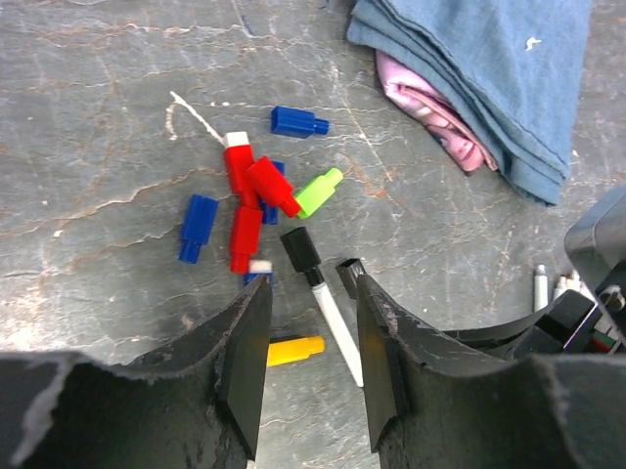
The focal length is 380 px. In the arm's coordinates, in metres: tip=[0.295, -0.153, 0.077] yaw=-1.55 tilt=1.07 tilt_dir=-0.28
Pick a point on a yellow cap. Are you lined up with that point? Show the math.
Yellow cap: at (284, 352)
Spot straight below the gripper: (257, 282)
Offset right in the image ≈ 0.011 m
Offset up in the image ≈ -0.036 m
Image right, in the arm's axes = (cos(yaw), sin(yaw)) = (cos(-1.55), sin(-1.55)) = (0.021, -1.000)
Image up, in the arm's axes = (-sin(yaw), cos(yaw)) = (1.000, 0.021)
Move = offset right × image right + offset up × image up = 0.011 × (0.021, -1.000) + (-0.036) × (1.000, 0.021) = (-0.036, -0.012) m
Target = tip + move = (0.295, -0.153) + (-0.036, -0.012) = (0.259, -0.165) m
Length of the move = √((-0.036)² + (-0.012)²) = 0.038 m
Lined up (within 0.02 m)? 0.038 ≥ 0.02, so no
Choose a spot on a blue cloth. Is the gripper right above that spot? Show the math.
Blue cloth: at (514, 93)
Spot straight below the gripper: (257, 282)
Offset right in the image ≈ 0.167 m
Offset up in the image ≈ 0.126 m
Image right, in the arm's axes = (cos(yaw), sin(yaw)) = (cos(-1.55), sin(-1.55)) = (0.021, -1.000)
Image up, in the arm's axes = (-sin(yaw), cos(yaw)) = (1.000, 0.021)
Move = offset right × image right + offset up × image up = 0.167 × (0.021, -1.000) + 0.126 × (1.000, 0.021) = (0.130, -0.164) m
Target = tip + move = (0.295, -0.153) + (0.130, -0.164) = (0.425, -0.317) m
Length of the move = √(0.130² + (-0.164)²) = 0.209 m
Lined up (within 0.02 m)? 0.209 ≥ 0.02, so no
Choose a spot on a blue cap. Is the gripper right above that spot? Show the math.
Blue cap: at (202, 207)
Spot straight below the gripper: (257, 282)
Offset right in the image ≈ -0.032 m
Offset up in the image ≈ 0.037 m
Image right, in the arm's axes = (cos(yaw), sin(yaw)) = (cos(-1.55), sin(-1.55)) = (0.021, -1.000)
Image up, in the arm's axes = (-sin(yaw), cos(yaw)) = (1.000, 0.021)
Move = offset right × image right + offset up × image up = -0.032 × (0.021, -1.000) + 0.037 × (1.000, 0.021) = (0.036, 0.033) m
Target = tip + move = (0.295, -0.153) + (0.036, 0.033) = (0.331, -0.120) m
Length of the move = √(0.036² + 0.033²) = 0.049 m
Lined up (within 0.02 m)? 0.049 ≥ 0.02, so no
